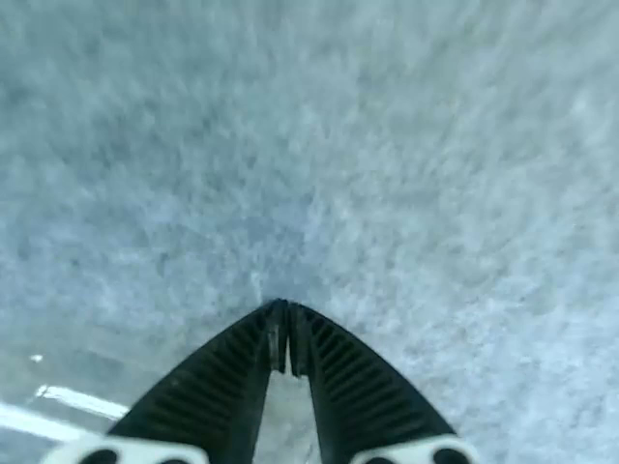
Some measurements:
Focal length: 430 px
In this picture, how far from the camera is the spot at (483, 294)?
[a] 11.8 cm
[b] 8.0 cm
[a] 11.8 cm
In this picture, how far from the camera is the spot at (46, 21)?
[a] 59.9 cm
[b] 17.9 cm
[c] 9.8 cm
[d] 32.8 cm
[c] 9.8 cm
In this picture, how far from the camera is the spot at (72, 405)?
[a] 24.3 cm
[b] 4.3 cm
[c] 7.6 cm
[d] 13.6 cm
[d] 13.6 cm
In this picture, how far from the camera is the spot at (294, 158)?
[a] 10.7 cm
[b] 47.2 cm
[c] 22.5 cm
[a] 10.7 cm
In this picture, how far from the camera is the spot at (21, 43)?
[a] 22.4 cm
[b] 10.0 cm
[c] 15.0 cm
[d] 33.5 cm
[b] 10.0 cm
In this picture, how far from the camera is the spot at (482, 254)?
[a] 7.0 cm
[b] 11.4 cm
[b] 11.4 cm
